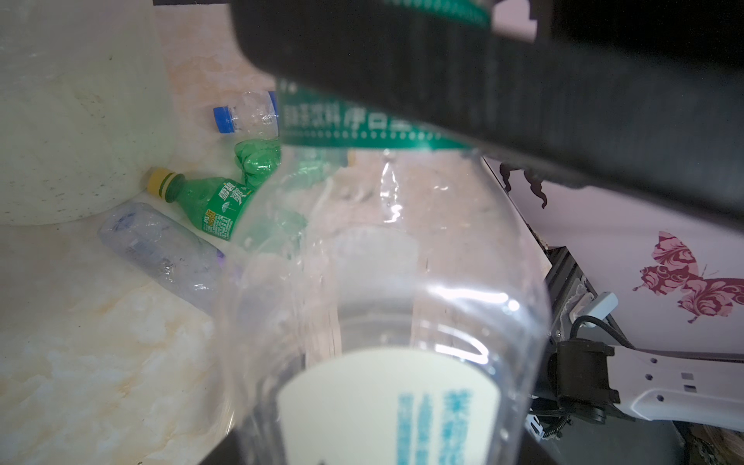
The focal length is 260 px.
Find the distance between the green-white label @ (x=228, y=200) and the camera.
Options: 27.4 centimeters | 16.2 centimeters

27.4 centimeters

Planning a pinch grasp: is the green-white label @ (x=228, y=200) narrower than the 2 centimeters finger gap?
Options: No | Yes

No

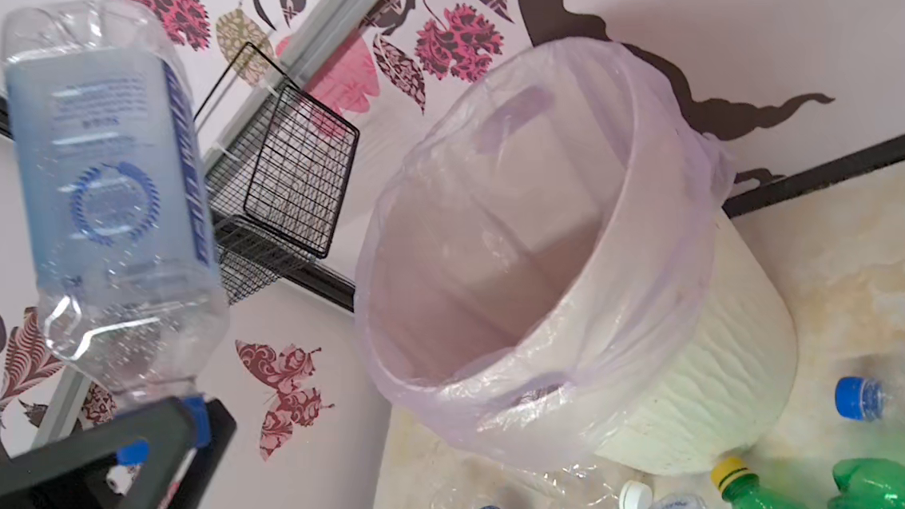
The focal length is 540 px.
Find the distance between the blue-labelled bottle @ (x=133, y=298) and the camera.
Options: 30.3 centimeters | 18.4 centimeters | 11.2 centimeters

18.4 centimeters

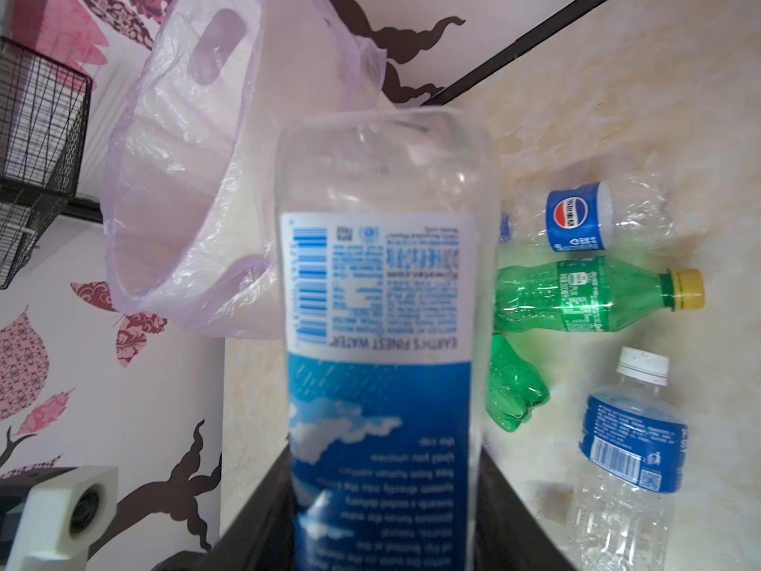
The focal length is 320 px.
Find the distance between the labelled bottle @ (x=634, y=429) and the camera.
Options: 73.8 centimeters | 41.2 centimeters | 23.0 centimeters | 12.8 centimeters

23.0 centimeters

